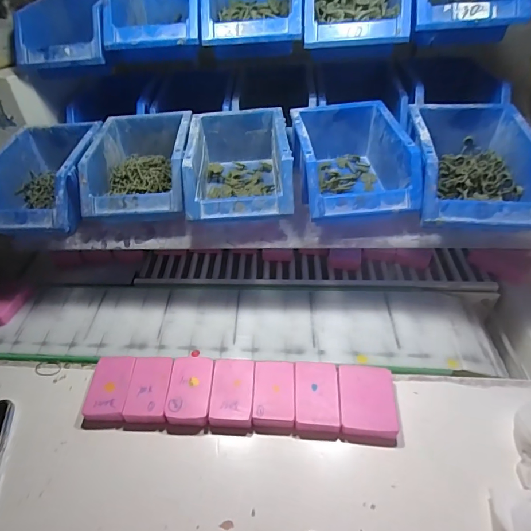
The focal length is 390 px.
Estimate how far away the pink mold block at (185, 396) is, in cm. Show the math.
Opposite edges: (192, 356), (183, 426)
Actual size ≈ 7.7 cm
Apparent size = √((192 - 183)² + (426 - 356)²) = 71 px
Distance from the camera = focal length · actual size / apparent size = 390 · 7.7 / 71 = 42.3 cm
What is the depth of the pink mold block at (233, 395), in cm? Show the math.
Opposite edges: (233, 359), (229, 429)
Actual size ≈ 7.5 cm
Apparent size = √((233 - 229)² + (429 - 359)²) = 70 px
Distance from the camera = focal length · actual size / apparent size = 390 · 7.5 / 70 = 41.8 cm
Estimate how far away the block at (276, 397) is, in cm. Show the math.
Opposite edges: (276, 362), (272, 433)
Actual size ≈ 7.6 cm
Apparent size = √((276 - 272)² + (433 - 362)²) = 71 px
Distance from the camera = focal length · actual size / apparent size = 390 · 7.6 / 71 = 41.7 cm
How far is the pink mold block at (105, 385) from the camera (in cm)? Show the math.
Opposite edges: (114, 356), (100, 422)
Actual size ≈ 7.5 cm
Apparent size = √((114 - 100)² + (422 - 356)²) = 67 px
Distance from the camera = focal length · actual size / apparent size = 390 · 7.5 / 67 = 43.7 cm
